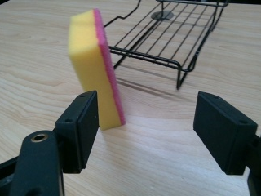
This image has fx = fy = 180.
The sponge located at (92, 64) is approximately 1.2 in in width.
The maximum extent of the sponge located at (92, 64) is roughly 4.8 in.
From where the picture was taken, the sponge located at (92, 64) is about 5.5 in away.
